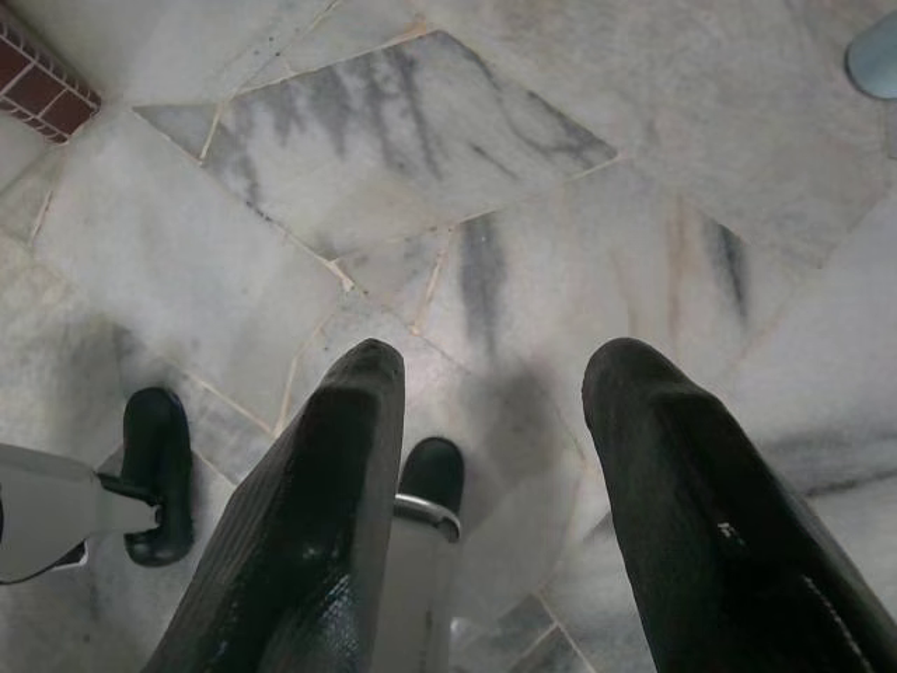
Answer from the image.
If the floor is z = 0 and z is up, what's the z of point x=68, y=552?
8.4 in
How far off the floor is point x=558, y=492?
0.0 in
